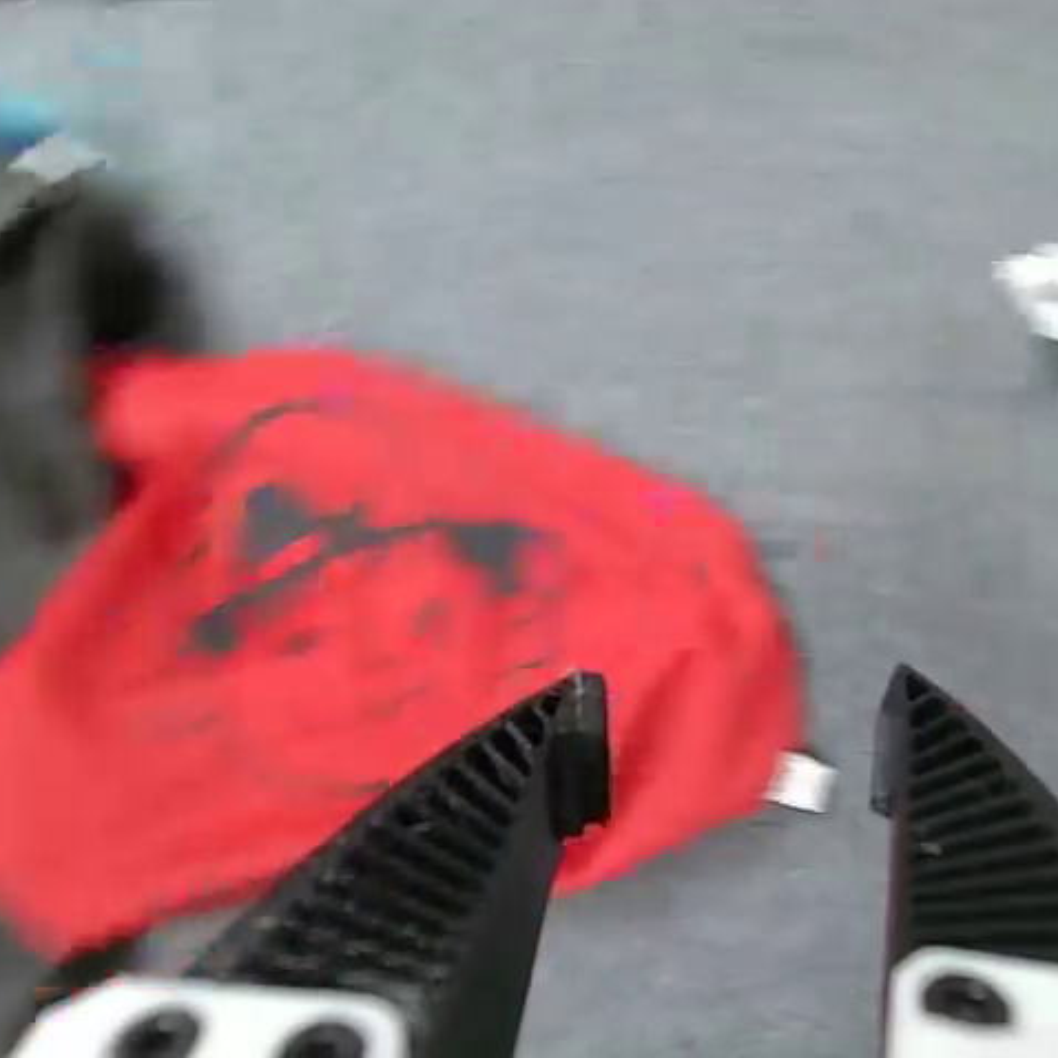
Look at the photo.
**Question:** Hey, how wide's the little white tag at x=802, y=778 in cm?
**Answer:** It measures about 2.0 cm.

